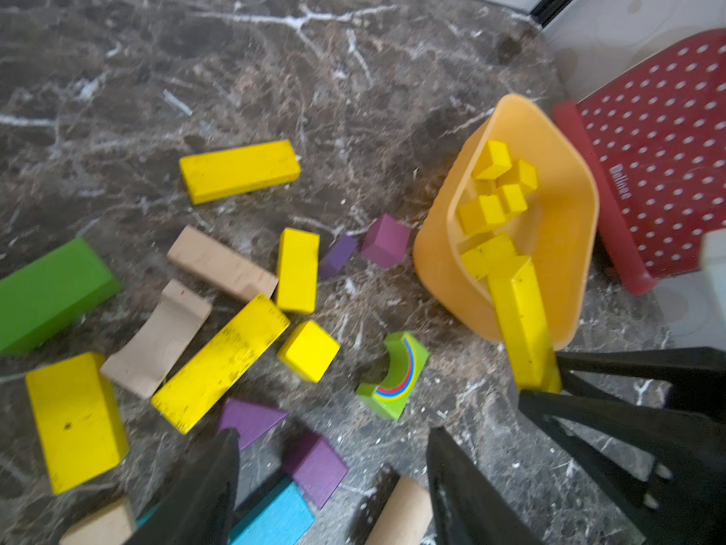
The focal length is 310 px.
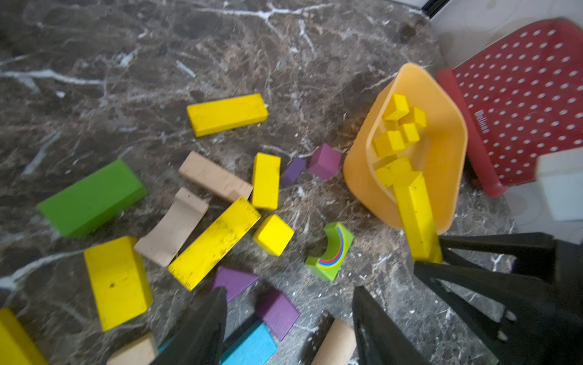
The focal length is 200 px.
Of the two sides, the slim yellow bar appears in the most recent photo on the left.
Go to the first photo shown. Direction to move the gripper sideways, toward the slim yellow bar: left.
